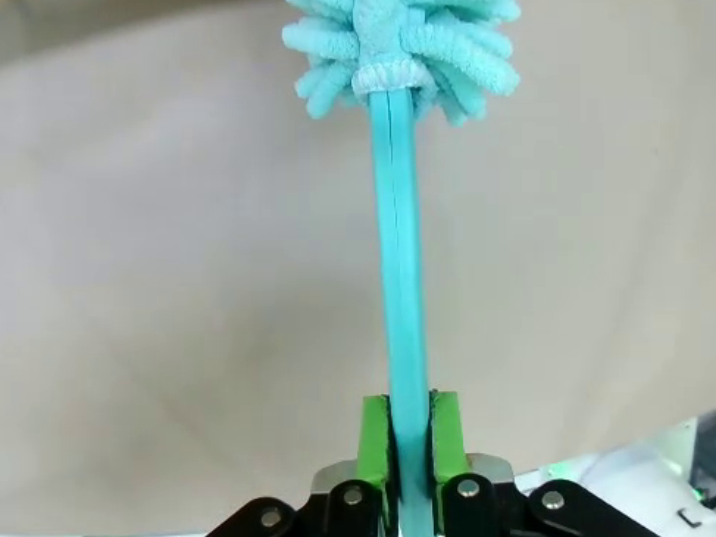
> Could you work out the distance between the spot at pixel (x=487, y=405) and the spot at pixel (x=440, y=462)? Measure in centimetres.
32
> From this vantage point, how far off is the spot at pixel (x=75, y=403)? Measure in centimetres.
38
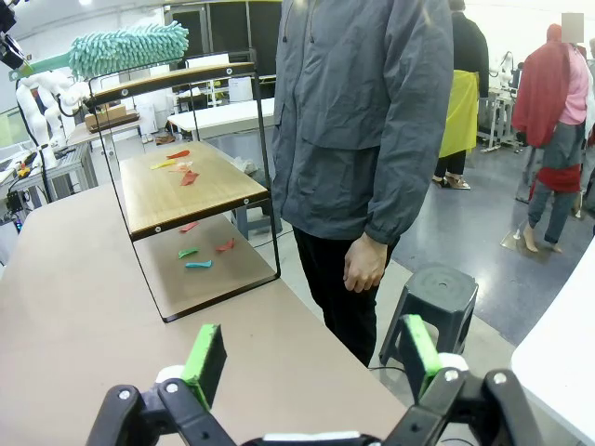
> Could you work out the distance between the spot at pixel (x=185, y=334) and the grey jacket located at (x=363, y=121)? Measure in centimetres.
47
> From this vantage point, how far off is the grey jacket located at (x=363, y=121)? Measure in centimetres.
57
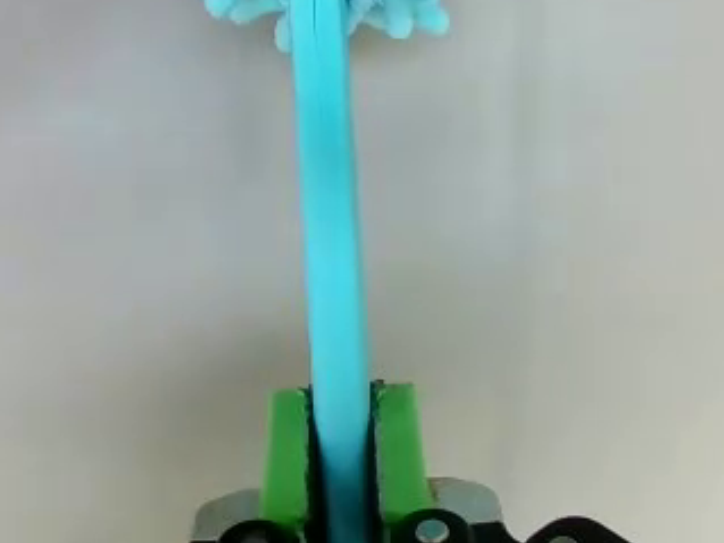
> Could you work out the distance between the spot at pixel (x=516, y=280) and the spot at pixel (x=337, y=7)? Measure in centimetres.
17
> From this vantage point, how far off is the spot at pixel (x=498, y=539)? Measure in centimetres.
11
